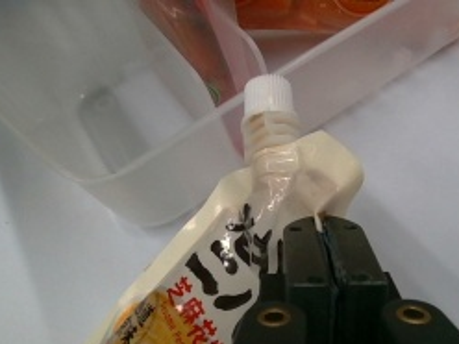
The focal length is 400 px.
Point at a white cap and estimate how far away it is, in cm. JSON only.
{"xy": [269, 89], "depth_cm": 11.7}
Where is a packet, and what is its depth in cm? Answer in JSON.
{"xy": [165, 335], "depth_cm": 10.5}
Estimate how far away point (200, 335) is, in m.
0.101
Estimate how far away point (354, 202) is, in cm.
18.2
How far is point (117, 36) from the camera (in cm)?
24.0
